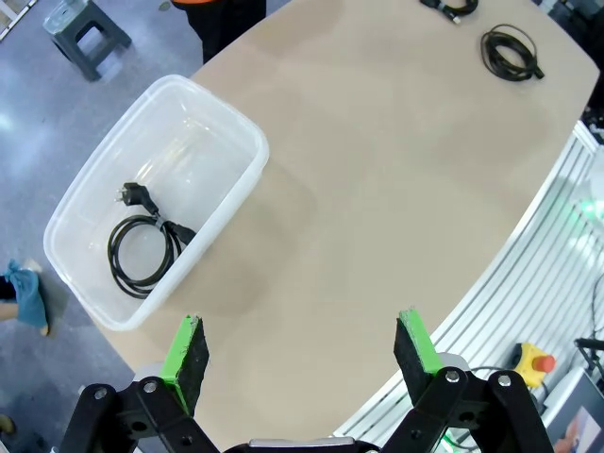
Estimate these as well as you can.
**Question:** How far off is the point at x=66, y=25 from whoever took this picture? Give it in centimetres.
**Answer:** 114.6 centimetres.

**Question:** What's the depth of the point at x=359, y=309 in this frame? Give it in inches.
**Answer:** 19.7 inches.

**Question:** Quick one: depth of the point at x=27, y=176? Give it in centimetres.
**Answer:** 152.9 centimetres.

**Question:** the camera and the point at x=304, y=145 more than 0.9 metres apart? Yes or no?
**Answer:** No.

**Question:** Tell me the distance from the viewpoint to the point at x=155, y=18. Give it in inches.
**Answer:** 63.9 inches.

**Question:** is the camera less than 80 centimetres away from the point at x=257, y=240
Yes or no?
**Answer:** Yes.

